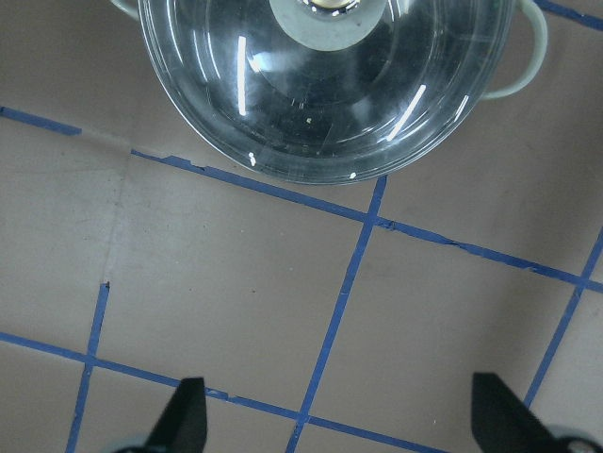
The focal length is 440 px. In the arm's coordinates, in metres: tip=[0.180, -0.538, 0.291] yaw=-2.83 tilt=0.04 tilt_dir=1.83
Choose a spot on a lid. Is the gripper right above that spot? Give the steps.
Lid: pixel (315, 92)
Spot straight below the gripper: (316, 239)
Error right in the picture ≈ 0.000 m
Error up in the picture ≈ 0.141 m
Picture right, in the arm's axes = (cos(yaw), sin(yaw)) = (cos(-2.83), sin(-2.83)) = (-0.952, -0.307)
Picture up, in the arm's axes = (-sin(yaw), cos(yaw)) = (0.307, -0.952)
Move = error right × picture right + error up × picture up = 0.000 × (-0.952, -0.307) + 0.141 × (0.307, -0.952) = (0.043, -0.134) m
New position = tip + move = (0.180, -0.538) + (0.043, -0.134) = (0.223, -0.672) m
Distance to move = √(0.043² + (-0.134)²) = 0.141 m
Lined up (within 0.02 m)? 0.141 ≥ 0.02, so no
